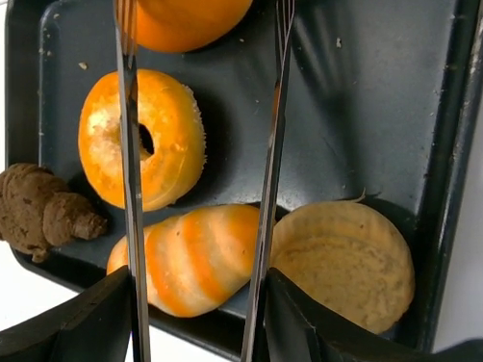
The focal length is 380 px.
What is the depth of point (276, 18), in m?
0.19
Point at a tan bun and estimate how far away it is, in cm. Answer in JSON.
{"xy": [344, 263], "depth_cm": 15.0}
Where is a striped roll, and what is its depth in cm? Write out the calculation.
Pixel: (195, 256)
Endpoints: (200, 207), (206, 312)
Span in the image = √((206 - 200)² + (312 - 207)²) = 105 px
Actual span ≈ 6.0 cm
Distance from the camera = focal length · actual span / span in the image = 380 · 6.0 / 105 = 21.7 cm
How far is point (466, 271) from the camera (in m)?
0.16
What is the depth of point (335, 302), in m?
0.15
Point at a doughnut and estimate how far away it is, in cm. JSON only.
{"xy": [157, 133], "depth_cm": 20.6}
